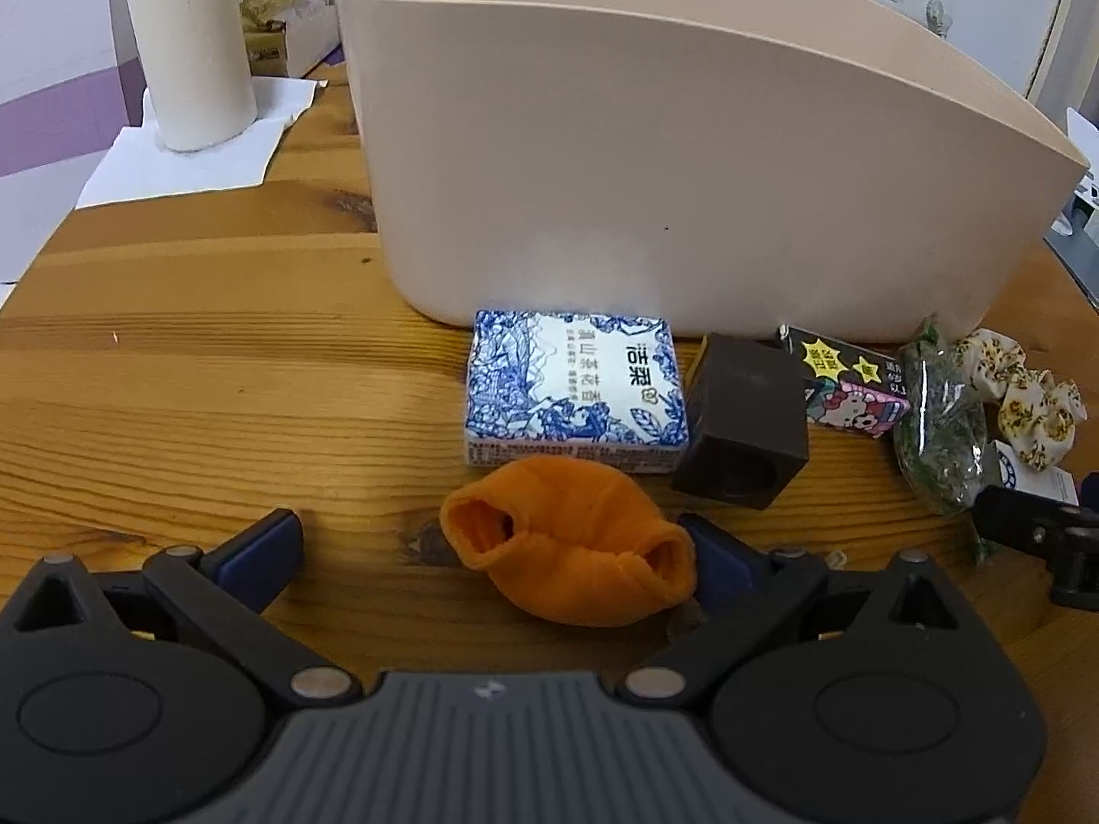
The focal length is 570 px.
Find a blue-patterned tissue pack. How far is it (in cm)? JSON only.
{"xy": [573, 391], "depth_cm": 16.2}
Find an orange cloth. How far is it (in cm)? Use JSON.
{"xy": [573, 551], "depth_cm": 13.1}
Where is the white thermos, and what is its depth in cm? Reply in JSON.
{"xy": [191, 28], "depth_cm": 23.4}
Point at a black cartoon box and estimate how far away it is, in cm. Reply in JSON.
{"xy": [848, 383], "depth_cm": 16.6}
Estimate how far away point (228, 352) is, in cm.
19.5
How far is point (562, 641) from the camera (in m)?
0.138
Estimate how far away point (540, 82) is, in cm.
11.6
